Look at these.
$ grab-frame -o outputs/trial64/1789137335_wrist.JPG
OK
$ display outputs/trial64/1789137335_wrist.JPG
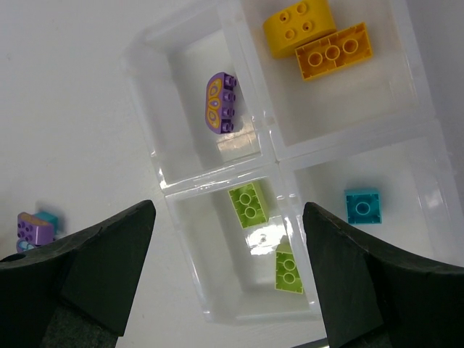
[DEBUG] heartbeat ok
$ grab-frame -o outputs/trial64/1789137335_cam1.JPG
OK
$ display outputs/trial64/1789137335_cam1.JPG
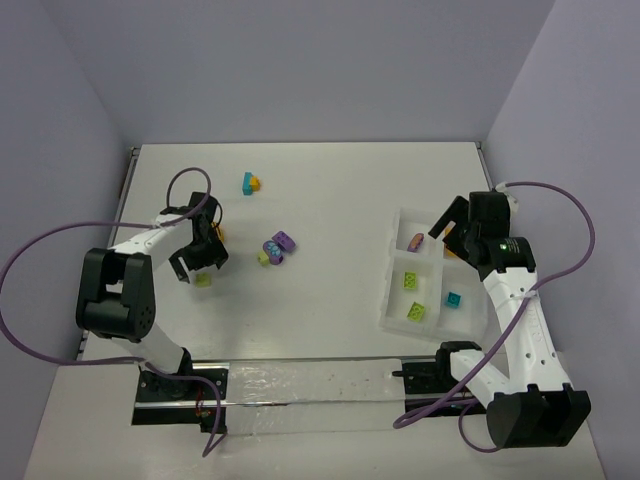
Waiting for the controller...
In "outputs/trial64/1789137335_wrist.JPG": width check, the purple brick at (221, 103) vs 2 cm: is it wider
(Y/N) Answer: Y
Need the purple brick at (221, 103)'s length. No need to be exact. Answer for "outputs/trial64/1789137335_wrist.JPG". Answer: Around 6 cm
